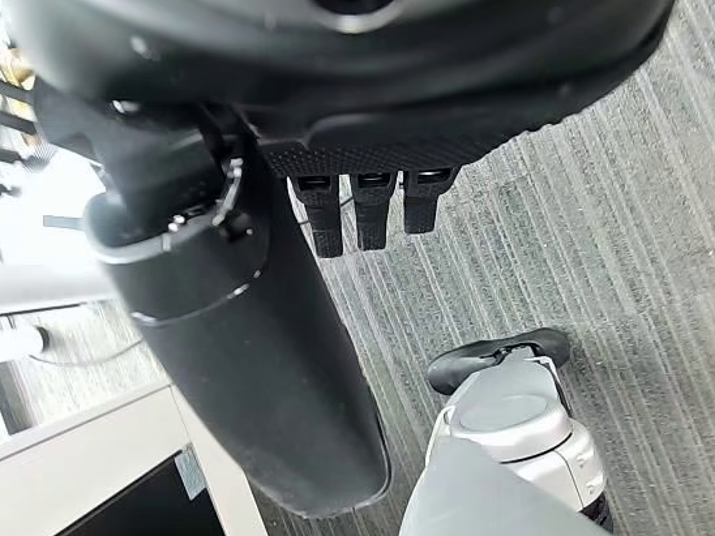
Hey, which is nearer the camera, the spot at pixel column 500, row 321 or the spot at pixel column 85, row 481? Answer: spot at pixel column 85, row 481
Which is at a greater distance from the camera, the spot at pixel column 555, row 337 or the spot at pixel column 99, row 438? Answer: spot at pixel column 555, row 337
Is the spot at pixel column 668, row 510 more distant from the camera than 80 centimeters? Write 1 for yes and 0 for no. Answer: 0
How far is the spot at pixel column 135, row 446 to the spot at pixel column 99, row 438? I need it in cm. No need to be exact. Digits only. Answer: 5
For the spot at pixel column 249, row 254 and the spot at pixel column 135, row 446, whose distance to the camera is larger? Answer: spot at pixel column 135, row 446
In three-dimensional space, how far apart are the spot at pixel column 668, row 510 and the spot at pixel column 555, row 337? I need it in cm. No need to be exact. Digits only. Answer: 29
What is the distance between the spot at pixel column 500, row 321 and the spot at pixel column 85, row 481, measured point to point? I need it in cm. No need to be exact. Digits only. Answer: 60
